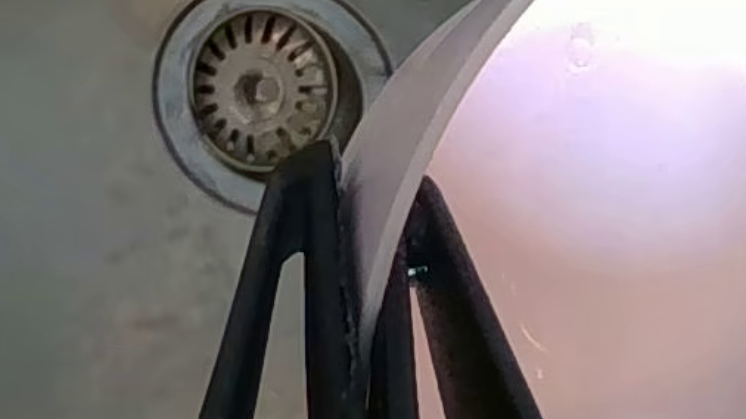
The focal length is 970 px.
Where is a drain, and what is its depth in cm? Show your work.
Position in the image: (274, 64)
Endpoints: (168, 147), (349, 10)
Size in the image = √((349 − 168)² + (147 − 10)²) = 227 px
True size ≈ 11.0 cm
Distance = focal length × true size / size in the image = 970 × 11.0 / 227 = 47.0 cm
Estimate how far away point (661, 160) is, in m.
0.164
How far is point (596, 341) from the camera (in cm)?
16.8
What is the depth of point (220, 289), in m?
0.428
